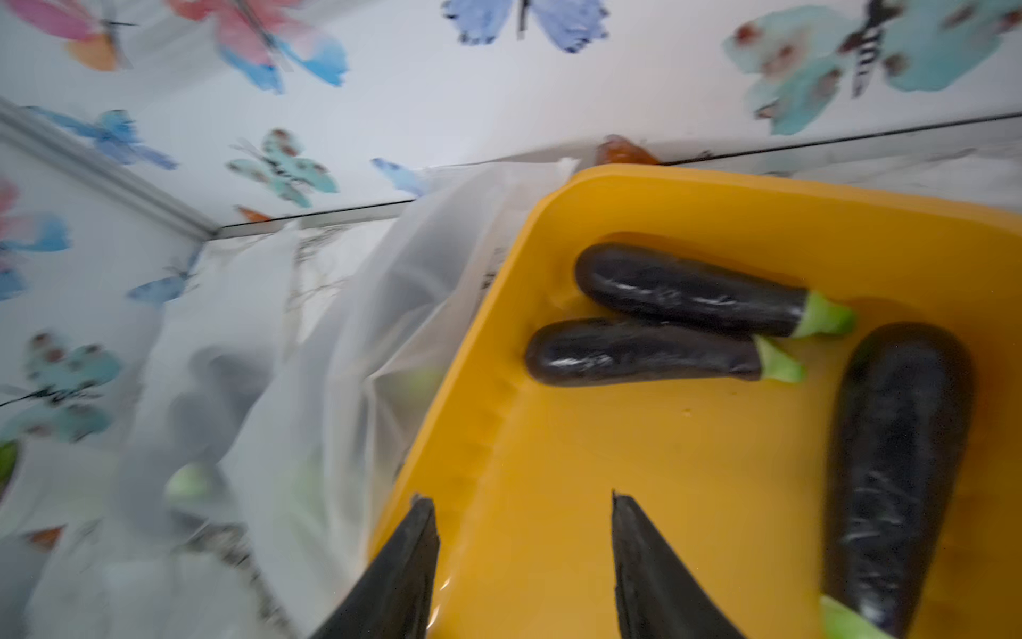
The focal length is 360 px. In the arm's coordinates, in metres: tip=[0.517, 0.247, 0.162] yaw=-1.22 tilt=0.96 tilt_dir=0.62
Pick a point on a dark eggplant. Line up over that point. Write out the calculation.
Dark eggplant: pixel (594, 351)
Where the gripper would land: (601, 511)
Error right in the picture ≈ 0.010 m
Error up in the picture ≈ 0.083 m
Picture right, in the arm's axes = (cos(yaw), sin(yaw)) = (cos(-1.22), sin(-1.22)) = (0.344, -0.939)
Picture up, in the arm's axes = (-sin(yaw), cos(yaw)) = (0.939, 0.344)
Move = error right · picture right + error up · picture up = 0.010 · (0.344, -0.939) + 0.083 · (0.939, 0.344) = (0.081, 0.019) m
New position = tip + move = (0.517, 0.247) + (0.081, 0.019) = (0.598, 0.266) m
Distance to move = √(0.081² + 0.019²) = 0.083 m
Lined up before the move (within 0.02 m)? 0.083 ≥ 0.02, so no
